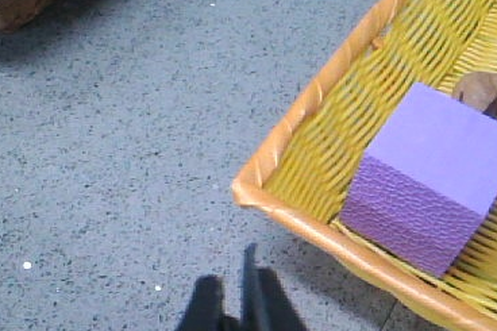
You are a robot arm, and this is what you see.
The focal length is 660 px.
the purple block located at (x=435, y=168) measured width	5.8 centimeters
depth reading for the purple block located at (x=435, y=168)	30.6 centimeters
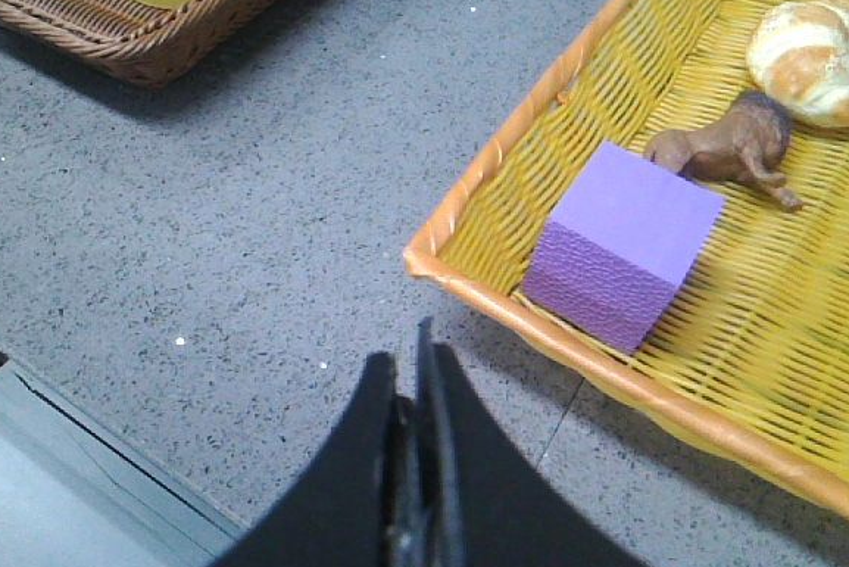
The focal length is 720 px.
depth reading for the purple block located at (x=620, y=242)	30.3 centimeters
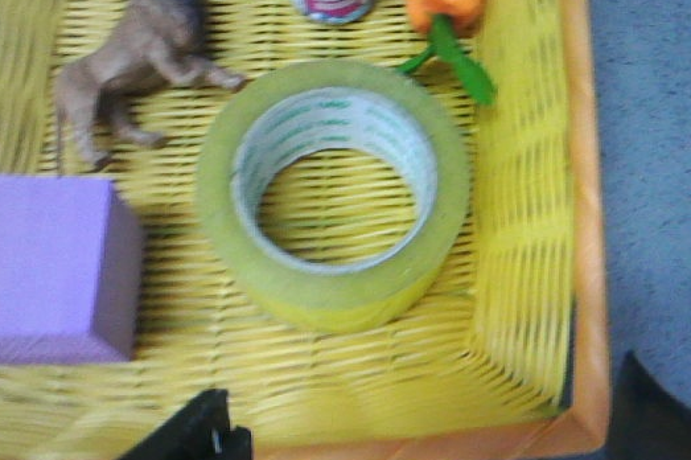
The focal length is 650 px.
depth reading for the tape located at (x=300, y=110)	28.4 centimeters
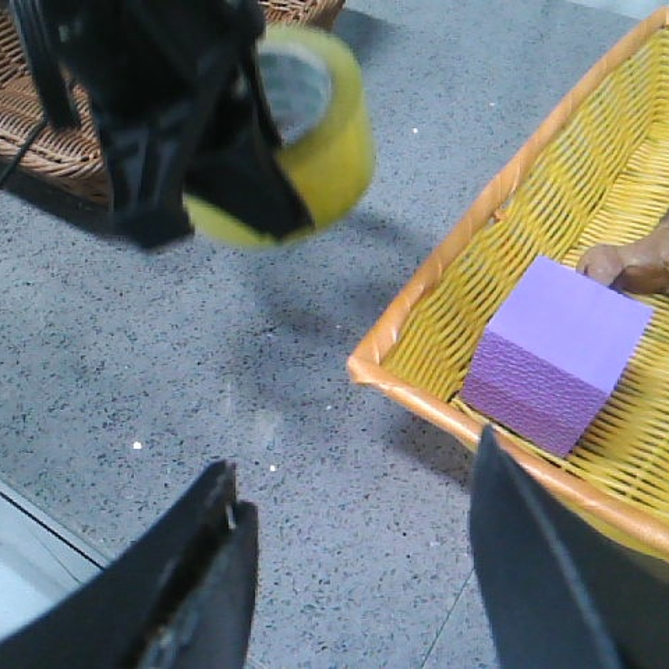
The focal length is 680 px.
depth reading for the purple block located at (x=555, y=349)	30.4 centimeters
